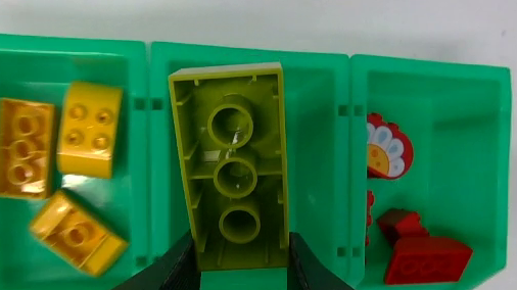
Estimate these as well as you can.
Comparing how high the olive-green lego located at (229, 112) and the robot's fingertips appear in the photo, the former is higher.
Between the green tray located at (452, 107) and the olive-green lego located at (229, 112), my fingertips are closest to the olive-green lego.
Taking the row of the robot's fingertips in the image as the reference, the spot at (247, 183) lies above it.
